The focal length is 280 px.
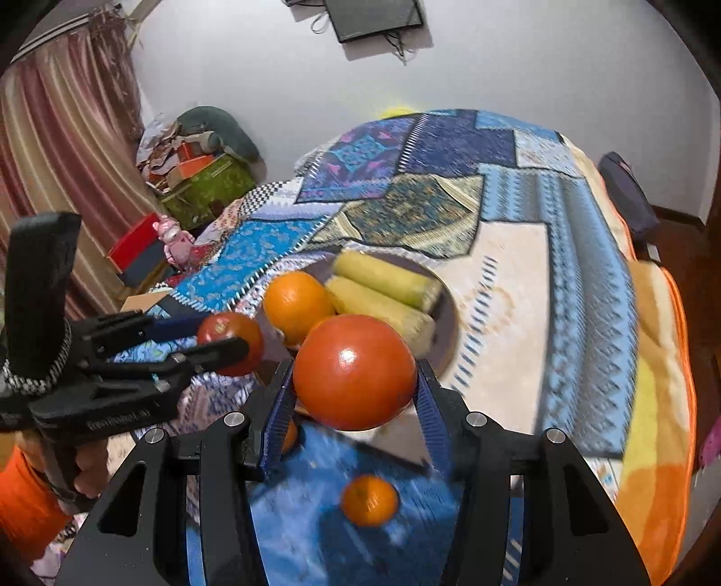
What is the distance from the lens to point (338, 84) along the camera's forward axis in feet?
3.508

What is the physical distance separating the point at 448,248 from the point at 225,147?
1.576 meters

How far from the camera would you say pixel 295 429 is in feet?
0.636

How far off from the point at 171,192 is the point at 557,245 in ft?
5.712

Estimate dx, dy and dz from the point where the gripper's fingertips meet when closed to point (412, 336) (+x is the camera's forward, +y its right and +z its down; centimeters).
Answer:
(7.4, 4.4, -0.9)

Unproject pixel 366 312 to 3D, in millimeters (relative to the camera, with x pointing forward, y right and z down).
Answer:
(228, 11, 10)

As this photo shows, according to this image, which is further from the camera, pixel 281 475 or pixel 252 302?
pixel 252 302

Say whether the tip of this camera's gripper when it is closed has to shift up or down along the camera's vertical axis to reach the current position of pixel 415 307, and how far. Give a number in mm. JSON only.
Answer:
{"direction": "up", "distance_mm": 30}

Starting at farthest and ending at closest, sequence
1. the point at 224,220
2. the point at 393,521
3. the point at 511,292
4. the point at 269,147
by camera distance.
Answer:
1. the point at 269,147
2. the point at 224,220
3. the point at 511,292
4. the point at 393,521

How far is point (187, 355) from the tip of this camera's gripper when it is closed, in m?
0.092

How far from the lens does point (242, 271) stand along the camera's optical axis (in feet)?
1.267

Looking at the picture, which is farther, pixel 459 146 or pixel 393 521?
pixel 459 146

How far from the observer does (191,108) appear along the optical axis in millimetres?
1283

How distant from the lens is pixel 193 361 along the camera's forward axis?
0.430ft

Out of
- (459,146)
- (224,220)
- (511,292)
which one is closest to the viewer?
(511,292)

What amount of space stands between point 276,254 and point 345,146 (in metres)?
0.314

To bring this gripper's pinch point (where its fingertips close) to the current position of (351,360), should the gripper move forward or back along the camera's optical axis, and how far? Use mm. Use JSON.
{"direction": "back", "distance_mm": 38}

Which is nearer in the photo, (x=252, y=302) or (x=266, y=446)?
(x=266, y=446)

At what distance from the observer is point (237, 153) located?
138.2 cm

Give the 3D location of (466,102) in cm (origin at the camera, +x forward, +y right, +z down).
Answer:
(96.6, 52.4, -90.9)

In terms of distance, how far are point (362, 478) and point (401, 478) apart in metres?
0.031

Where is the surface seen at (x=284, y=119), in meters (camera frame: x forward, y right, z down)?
(1.277, -0.380, -0.999)

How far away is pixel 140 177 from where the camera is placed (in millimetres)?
1266

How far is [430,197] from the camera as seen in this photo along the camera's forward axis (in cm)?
37.8

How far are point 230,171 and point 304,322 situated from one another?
1598 millimetres

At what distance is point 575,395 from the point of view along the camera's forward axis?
14.1 cm

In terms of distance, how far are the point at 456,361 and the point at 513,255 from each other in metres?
0.137
